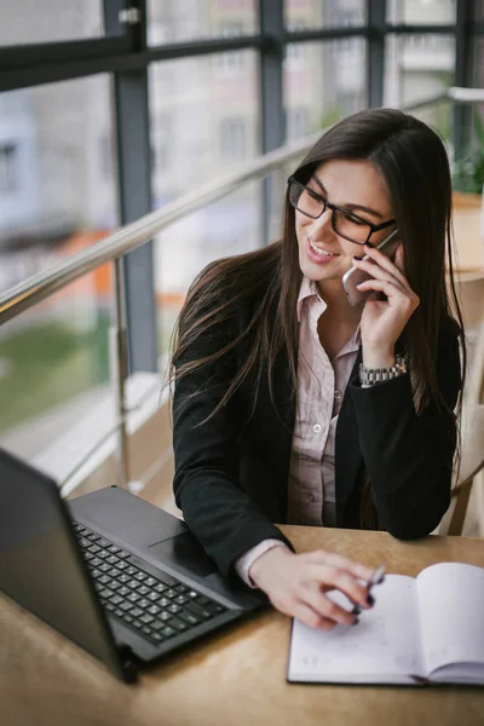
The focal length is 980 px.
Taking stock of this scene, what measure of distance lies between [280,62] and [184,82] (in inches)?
32.7

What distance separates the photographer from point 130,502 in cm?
125

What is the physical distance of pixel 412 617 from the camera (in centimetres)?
101

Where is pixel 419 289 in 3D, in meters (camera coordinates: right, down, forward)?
(0.25, -0.10, 1.38)

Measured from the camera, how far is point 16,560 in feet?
3.12

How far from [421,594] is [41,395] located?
2.14 metres

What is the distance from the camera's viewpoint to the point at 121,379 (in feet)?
7.52

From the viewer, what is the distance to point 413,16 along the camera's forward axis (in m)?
5.91

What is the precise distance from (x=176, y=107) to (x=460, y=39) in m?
3.01

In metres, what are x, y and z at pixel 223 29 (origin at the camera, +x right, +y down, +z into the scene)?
(-0.08, -1.36, 4.00)

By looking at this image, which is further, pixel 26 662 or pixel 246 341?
pixel 246 341

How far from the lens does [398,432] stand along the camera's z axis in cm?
129

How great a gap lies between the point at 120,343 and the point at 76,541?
1475mm

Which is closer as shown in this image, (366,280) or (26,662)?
(26,662)

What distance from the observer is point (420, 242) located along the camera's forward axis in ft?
4.41

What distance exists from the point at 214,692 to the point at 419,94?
5.82 meters

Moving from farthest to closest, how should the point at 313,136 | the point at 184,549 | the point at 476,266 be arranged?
the point at 313,136 → the point at 476,266 → the point at 184,549

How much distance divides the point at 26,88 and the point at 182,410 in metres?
1.46

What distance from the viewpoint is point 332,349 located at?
58.1 inches

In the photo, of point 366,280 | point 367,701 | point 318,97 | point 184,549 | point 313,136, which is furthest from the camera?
point 318,97

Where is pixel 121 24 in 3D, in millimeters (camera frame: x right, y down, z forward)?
(-362, -1018, 2945)

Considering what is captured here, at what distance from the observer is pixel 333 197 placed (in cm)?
132

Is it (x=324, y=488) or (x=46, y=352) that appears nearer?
(x=324, y=488)
